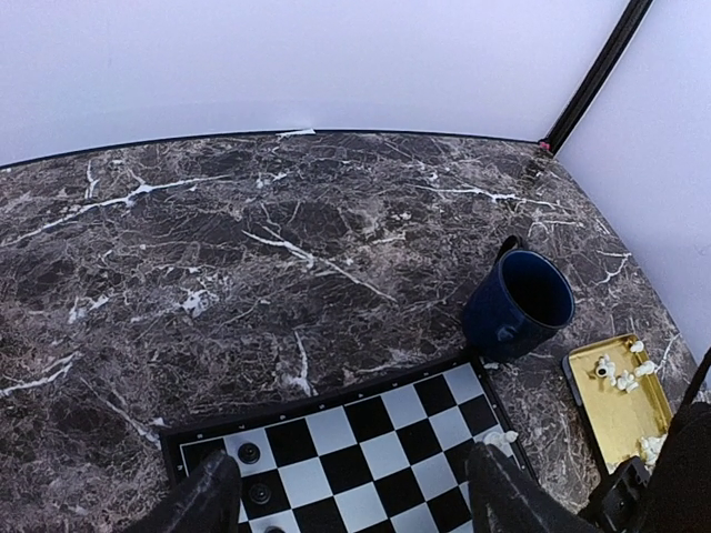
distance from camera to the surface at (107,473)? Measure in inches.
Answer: The depth is 8.6 inches.
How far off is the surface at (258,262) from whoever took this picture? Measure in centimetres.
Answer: Looks like 36.5 centimetres.
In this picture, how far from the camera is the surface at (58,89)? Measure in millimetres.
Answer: Close to 334 millimetres.
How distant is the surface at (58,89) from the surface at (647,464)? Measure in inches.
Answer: Roughly 32.8 inches.
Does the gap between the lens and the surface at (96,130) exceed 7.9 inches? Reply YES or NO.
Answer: YES.
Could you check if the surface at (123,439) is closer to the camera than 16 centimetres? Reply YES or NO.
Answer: NO.
